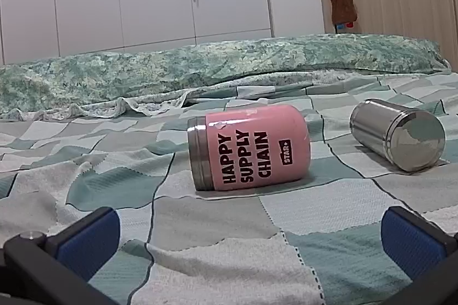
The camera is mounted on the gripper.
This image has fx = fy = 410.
I need to know whether the pink cup at x=251, y=148 is too wide for fingers that open to 11 centimeters. Is it?
no
Keeping the pink cup at x=251, y=148 where it is, which way must the steel cup at x=399, y=134 be moved to reach it, right or left?
left
